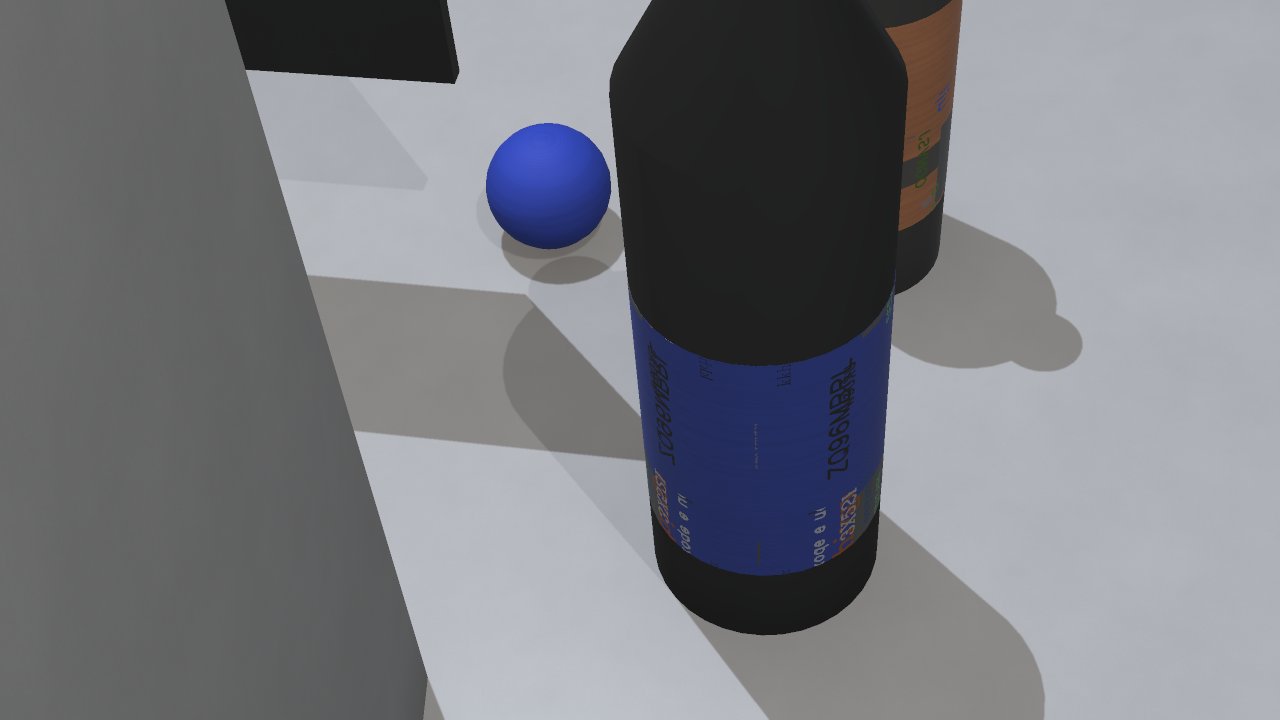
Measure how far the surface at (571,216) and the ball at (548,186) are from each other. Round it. 2cm.
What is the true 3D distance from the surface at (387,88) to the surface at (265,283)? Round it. 46cm.
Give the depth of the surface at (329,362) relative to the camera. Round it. 51cm.
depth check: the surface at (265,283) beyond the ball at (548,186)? No.
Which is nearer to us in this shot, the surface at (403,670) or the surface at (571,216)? The surface at (403,670).
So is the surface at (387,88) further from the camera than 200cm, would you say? No.
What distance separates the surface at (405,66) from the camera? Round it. 70cm.
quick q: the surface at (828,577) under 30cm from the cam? No.
